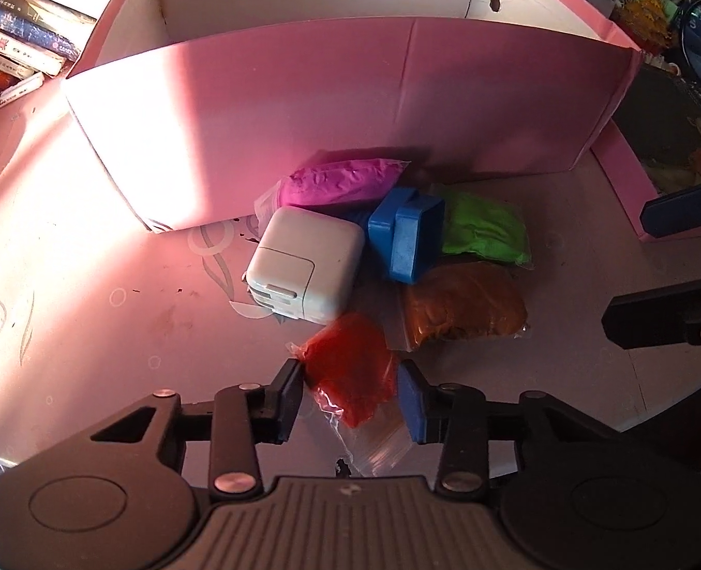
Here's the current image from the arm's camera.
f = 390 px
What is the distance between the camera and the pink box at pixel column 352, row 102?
About 14.8 cm
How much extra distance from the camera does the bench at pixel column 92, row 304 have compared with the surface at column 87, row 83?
About 7.6 cm
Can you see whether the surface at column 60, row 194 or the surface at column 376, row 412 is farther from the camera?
The surface at column 60, row 194
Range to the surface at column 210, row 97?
About 12.7 cm
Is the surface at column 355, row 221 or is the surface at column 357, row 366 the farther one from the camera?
The surface at column 355, row 221
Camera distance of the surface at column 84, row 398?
About 15.6 cm
